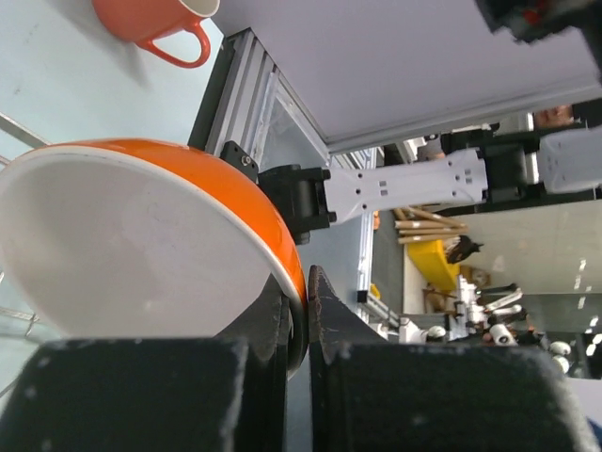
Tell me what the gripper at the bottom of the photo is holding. The gripper is holding the rim of a dish that is white inside and orange outside.
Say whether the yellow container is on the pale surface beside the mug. No, the yellow container is in the background, away from that surface.
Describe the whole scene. A wrist camera looks past a dark gripper at a pale work surface with a metal-framed edge, with a dish and a mug in view. Another robot arm with white and black parts reaches in from the right. The background is a cluttered room, tilted in the view, with a yellow container and various equipment.
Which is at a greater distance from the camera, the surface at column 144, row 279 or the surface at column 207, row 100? surface at column 207, row 100
